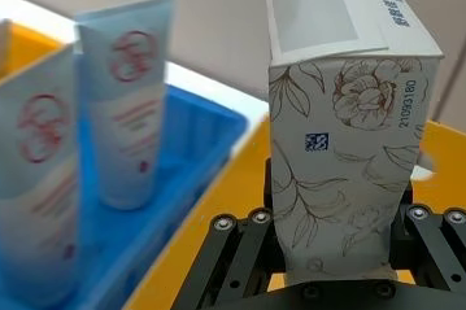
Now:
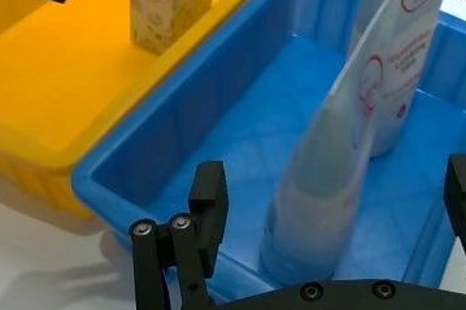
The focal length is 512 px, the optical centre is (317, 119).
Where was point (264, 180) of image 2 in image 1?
hidden
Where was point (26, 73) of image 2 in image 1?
out of view
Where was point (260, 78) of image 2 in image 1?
hidden
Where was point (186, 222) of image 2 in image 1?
on the gripper
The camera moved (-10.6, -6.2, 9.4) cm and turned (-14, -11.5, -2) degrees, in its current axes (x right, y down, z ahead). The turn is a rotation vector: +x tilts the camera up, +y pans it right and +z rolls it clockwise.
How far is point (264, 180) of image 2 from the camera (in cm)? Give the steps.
Same point in image 1: hidden, so can't triangulate
Depth ≈ 33.4 cm
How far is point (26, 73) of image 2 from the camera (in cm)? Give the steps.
Same point in image 1: out of view, so can't triangulate
Depth ≈ 35.7 cm
